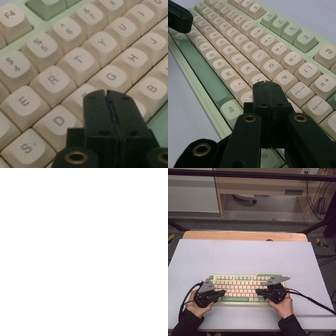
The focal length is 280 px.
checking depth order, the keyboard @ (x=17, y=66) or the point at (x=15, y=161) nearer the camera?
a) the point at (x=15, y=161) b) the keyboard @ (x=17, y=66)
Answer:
a
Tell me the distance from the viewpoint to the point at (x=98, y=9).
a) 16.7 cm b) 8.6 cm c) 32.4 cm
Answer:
a
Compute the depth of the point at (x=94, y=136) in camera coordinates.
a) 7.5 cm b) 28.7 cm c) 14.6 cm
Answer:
a
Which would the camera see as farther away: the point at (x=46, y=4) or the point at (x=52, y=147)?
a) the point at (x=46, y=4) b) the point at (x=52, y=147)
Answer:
a
